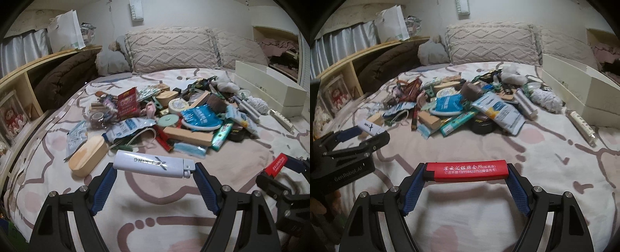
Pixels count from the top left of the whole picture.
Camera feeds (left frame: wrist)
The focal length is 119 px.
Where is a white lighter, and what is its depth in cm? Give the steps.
Pixel: (153, 164)
Edges: (153, 175), (155, 155)
Span in the image = √((155 − 153)² + (175 − 155)²) = 20 px
Physical span ≈ 1.8 cm
Distance = focal length × physical span ÷ span in the image = 119 × 1.8 ÷ 20 = 10.7 cm
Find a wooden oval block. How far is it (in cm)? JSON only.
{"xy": [88, 156], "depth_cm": 17.1}
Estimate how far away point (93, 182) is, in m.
0.077
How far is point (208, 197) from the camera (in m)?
0.073
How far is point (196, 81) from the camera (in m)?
0.374
